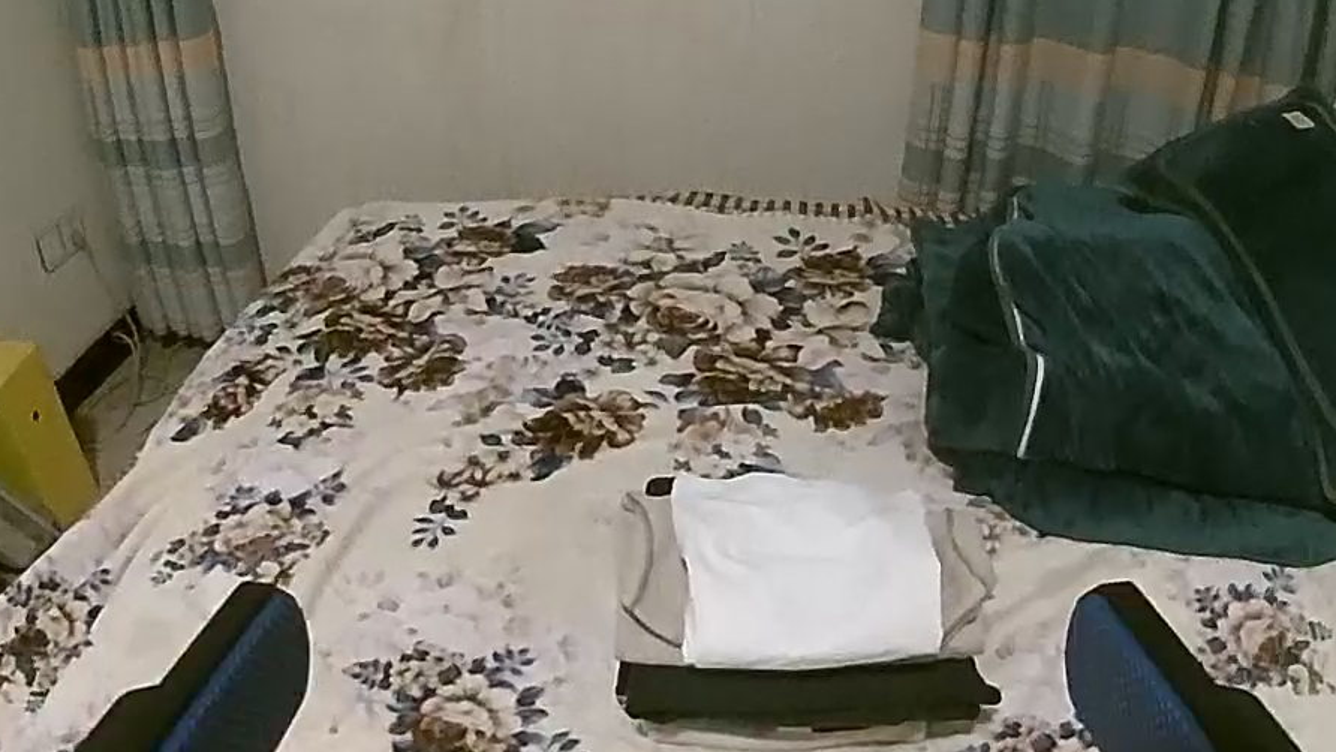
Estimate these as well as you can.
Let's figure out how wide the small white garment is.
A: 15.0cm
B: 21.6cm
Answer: B
